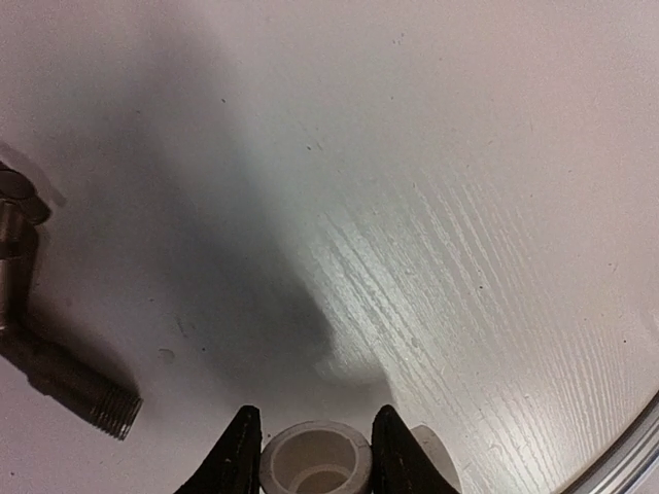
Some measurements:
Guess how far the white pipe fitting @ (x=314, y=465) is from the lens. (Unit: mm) Roughly 84 millimeters.
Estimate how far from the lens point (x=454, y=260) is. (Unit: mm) Approximately 125 millimeters.
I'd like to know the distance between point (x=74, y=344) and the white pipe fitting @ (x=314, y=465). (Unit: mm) I get 100 millimeters.
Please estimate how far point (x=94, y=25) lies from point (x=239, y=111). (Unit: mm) I get 71 millimeters.
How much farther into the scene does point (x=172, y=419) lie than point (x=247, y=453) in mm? I'd say 46 millimeters.
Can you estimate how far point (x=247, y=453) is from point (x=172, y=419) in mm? That's roughly 65 millimeters.
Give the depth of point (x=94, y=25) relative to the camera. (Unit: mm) About 95 millimeters from the camera.
